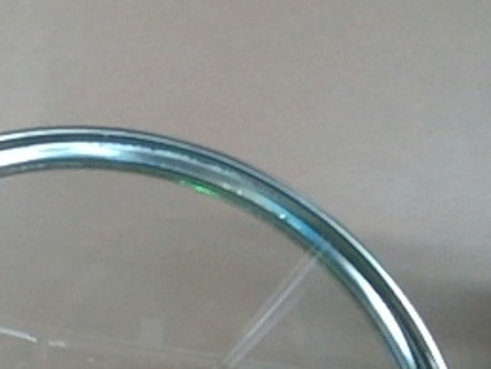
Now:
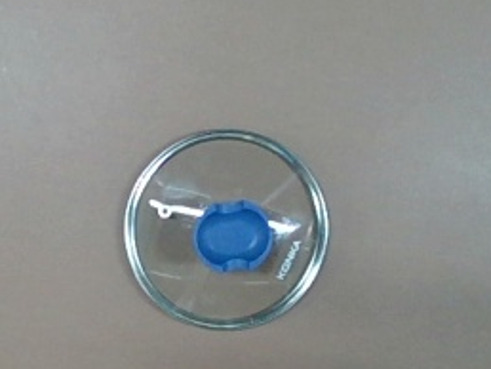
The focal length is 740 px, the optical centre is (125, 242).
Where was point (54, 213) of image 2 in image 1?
out of view
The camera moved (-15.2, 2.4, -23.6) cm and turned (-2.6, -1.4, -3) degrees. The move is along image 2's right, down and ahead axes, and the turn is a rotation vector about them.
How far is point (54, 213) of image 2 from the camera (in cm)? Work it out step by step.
Match in image 1: out of view, so can't triangulate
Depth by eye ≈ 64.1 cm
